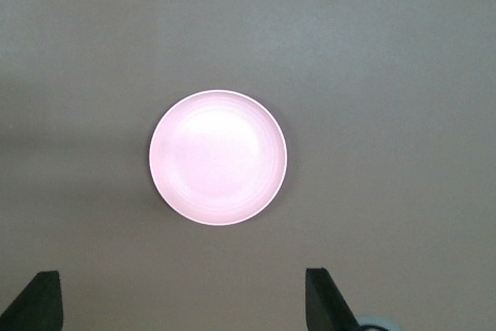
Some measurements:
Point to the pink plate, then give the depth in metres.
(219, 158), 0.606 meters
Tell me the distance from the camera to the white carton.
I can't answer that: there isn't a white carton in the photo.
